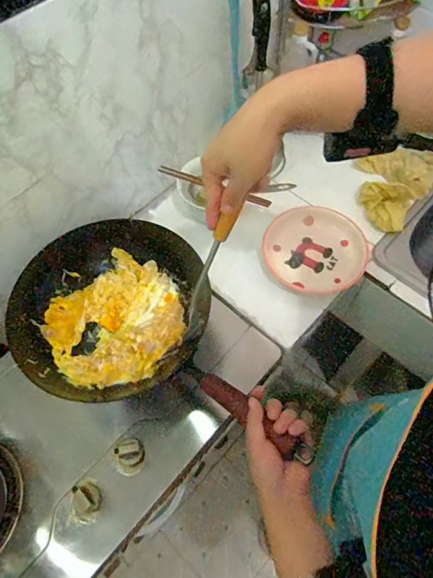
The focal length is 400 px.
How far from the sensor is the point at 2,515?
71.7 centimetres

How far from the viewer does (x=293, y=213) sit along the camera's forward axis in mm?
865

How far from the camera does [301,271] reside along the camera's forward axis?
0.813 metres

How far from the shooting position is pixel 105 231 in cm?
74.7

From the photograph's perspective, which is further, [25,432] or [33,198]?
[25,432]

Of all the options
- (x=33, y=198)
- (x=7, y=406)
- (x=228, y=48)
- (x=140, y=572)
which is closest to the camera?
(x=33, y=198)

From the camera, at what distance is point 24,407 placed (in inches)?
35.82

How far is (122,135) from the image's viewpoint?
747mm

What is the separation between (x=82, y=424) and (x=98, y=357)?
0.410 meters

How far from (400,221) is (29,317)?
0.738 metres

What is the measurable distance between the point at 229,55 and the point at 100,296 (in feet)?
1.787

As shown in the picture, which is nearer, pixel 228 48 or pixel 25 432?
pixel 228 48

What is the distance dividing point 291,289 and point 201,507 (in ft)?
3.019

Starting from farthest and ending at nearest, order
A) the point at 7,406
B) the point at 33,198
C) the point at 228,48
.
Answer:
the point at 7,406
the point at 228,48
the point at 33,198

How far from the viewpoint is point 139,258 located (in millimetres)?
761

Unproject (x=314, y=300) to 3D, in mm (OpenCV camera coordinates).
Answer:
(198, 23, 808)

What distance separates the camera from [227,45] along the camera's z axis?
2.593 ft

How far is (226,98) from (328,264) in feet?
1.408

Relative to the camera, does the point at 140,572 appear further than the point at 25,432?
Yes

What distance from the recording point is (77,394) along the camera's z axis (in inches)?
23.40

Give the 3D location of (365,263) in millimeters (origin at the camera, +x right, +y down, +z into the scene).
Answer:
(303, -51, 817)

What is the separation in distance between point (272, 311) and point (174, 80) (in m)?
0.486

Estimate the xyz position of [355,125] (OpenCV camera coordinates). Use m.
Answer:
(0.128, -0.150, 0.368)
